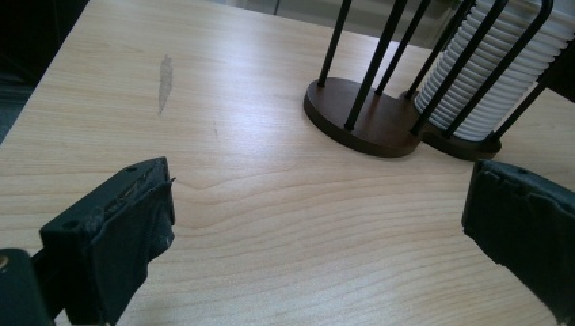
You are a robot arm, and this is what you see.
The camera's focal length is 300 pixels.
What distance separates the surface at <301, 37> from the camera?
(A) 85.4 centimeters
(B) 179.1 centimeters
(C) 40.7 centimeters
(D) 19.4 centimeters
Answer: C
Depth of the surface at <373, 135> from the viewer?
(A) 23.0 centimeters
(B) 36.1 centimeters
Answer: A
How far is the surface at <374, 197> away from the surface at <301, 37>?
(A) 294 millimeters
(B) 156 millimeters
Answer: A
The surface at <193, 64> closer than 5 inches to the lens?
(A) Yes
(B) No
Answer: B
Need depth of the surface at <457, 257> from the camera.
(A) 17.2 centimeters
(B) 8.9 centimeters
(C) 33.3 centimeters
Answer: A
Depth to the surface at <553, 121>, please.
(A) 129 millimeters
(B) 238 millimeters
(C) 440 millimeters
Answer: C
